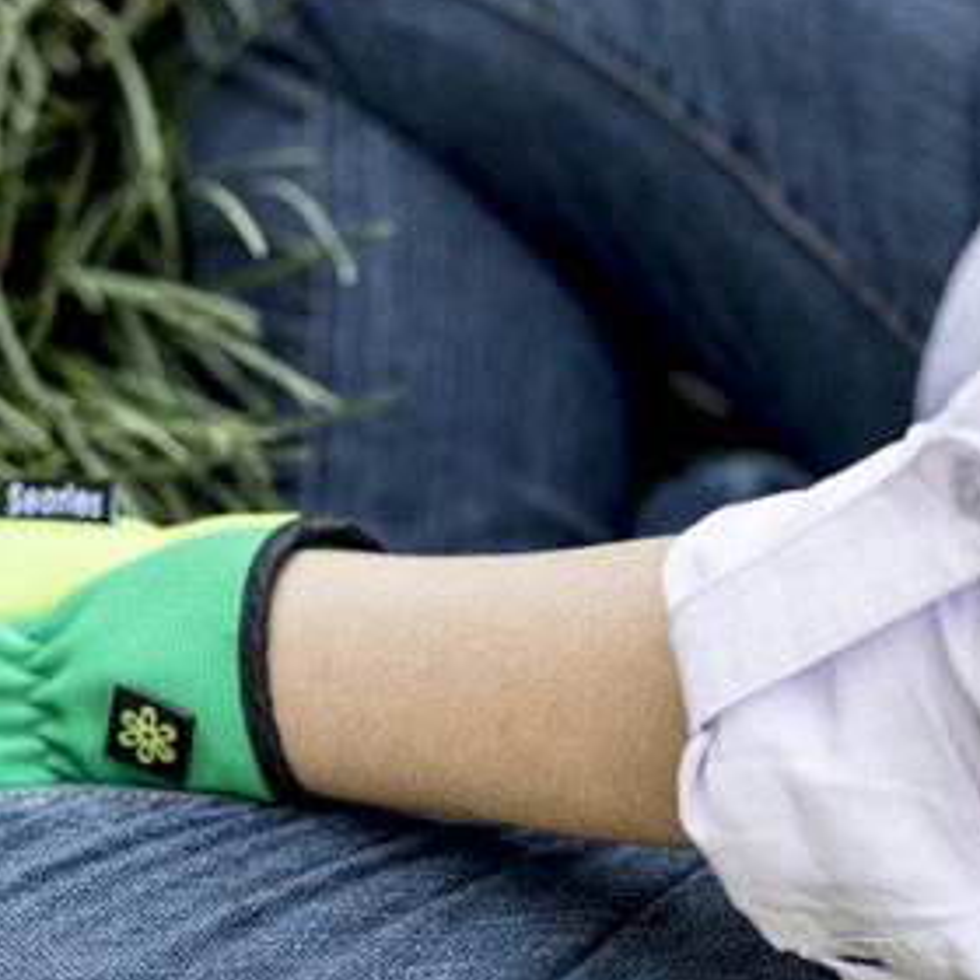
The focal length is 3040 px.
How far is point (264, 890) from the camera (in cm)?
78.2
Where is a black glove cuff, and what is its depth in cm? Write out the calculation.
Pixel: (257, 642)
Edge pixels: (267, 789), (299, 519)
Span in the image = sqrt((299 - 267)**2 + (789 - 519)**2) = 272 px
Actual span ~ 7.0 cm
Distance from the camera = focal length * actual span / span in the image = 3040 * 7.0 / 272 = 78.2 cm
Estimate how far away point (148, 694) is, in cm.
78.6
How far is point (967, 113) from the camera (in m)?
1.032
